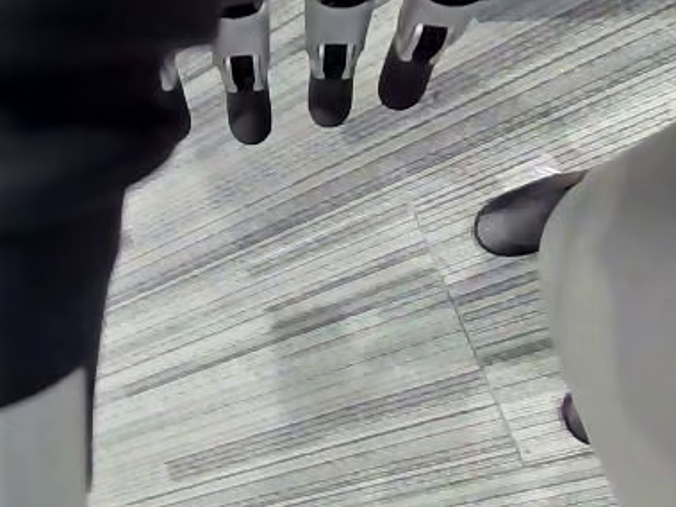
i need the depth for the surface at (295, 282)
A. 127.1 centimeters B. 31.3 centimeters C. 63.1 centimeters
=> C.
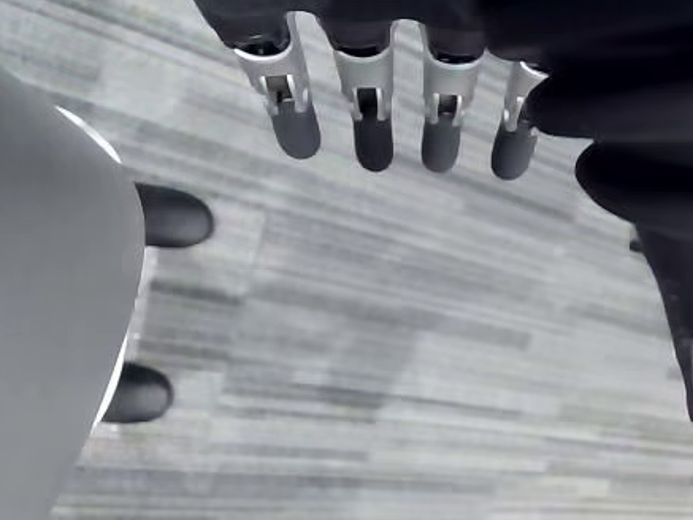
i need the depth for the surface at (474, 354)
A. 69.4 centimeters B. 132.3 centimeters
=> A.
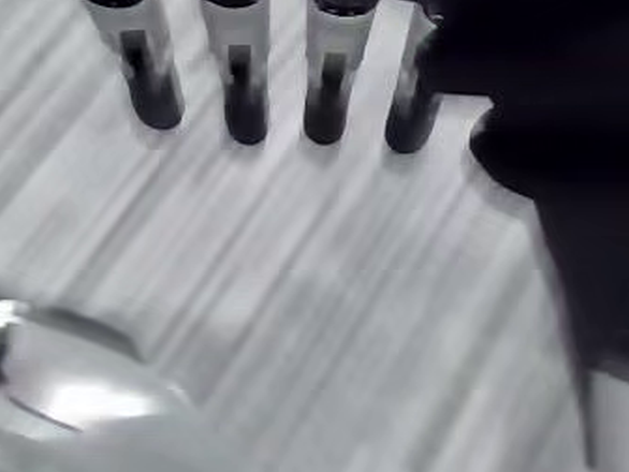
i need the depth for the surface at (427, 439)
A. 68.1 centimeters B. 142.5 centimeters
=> A.
